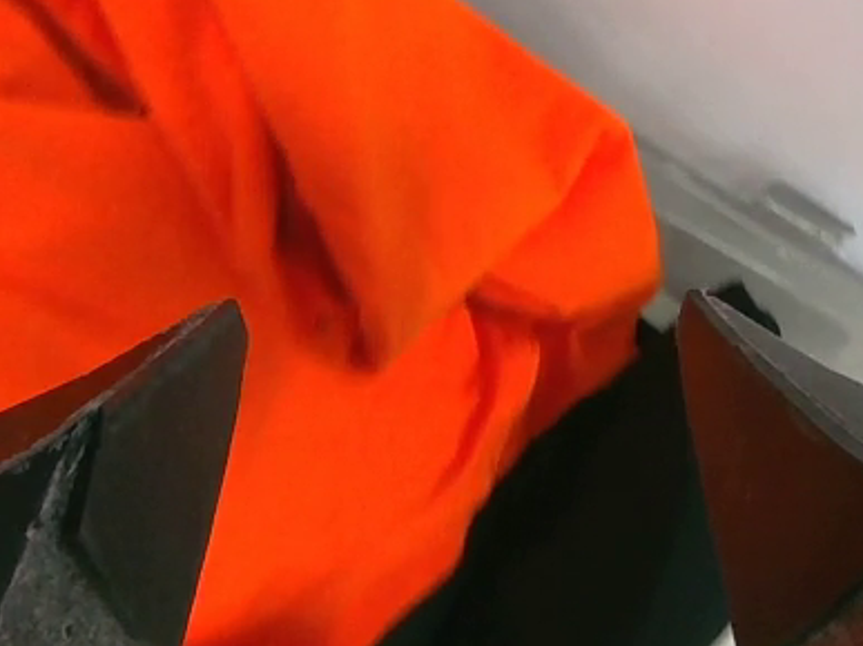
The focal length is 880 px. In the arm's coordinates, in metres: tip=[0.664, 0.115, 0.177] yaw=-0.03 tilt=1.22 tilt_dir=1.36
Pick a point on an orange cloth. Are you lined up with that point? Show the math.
Orange cloth: at (139, 90)
Going straight down, the gripper lands at: (333, 371)
Error right in the picture ≈ -0.052 m
Error up in the picture ≈ 0.048 m
Picture right, in the arm's axes = (cos(yaw), sin(yaw)) = (cos(-0.03), sin(-0.03)) = (1.000, -0.030)
Picture up, in the arm's axes = (-sin(yaw), cos(yaw)) = (0.030, 1.000)
Move = error right * picture right + error up * picture up = -0.052 * (1.000, -0.030) + 0.048 * (0.030, 1.000) = (-0.051, 0.050) m
New position = tip + move = (0.664, 0.115) + (-0.051, 0.050) = (0.613, 0.165) m
Length of the move = sqrt((-0.051)^2 + 0.050^2) = 0.071 m
Lined up (within 0.02 m)? 0.071 >= 0.02, so no
